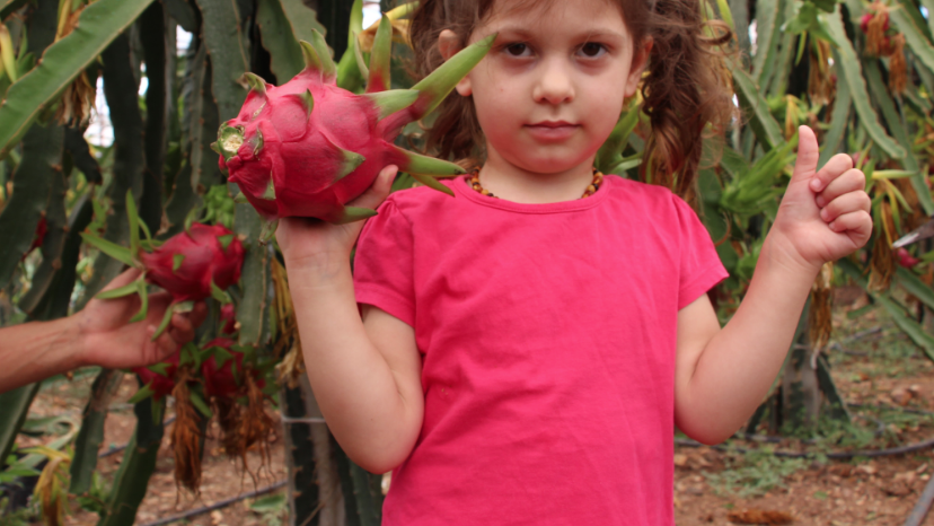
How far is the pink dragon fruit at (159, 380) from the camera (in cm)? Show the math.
Opposite edges: (134, 371), (179, 354)
True size ≈ 6.8 cm
Size in the image = √((179 - 134)² + (371 - 354)²) = 48 px
Focal length ≈ 810 px
Distance = focal length · true size / size in the image = 810 · 6.8 / 48 = 114.8 cm
